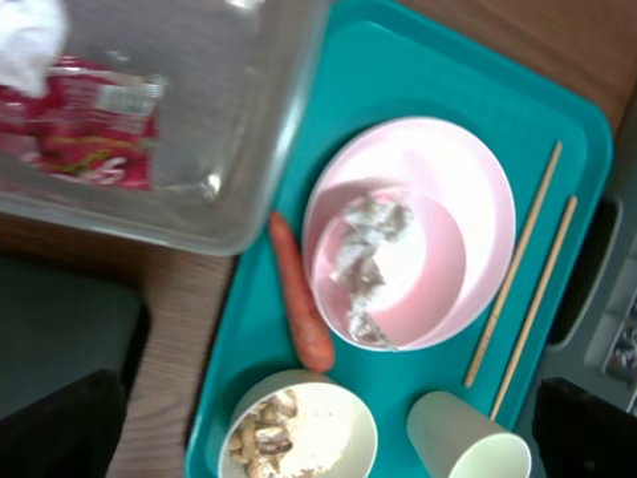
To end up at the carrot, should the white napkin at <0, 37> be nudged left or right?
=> Right
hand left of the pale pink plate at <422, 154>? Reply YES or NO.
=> YES
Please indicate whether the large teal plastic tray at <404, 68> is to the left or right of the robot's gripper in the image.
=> Right
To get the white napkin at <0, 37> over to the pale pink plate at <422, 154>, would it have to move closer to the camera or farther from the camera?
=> Farther
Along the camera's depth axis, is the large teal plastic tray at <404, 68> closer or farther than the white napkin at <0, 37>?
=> Farther
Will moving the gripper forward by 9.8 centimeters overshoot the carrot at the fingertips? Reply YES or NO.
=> NO
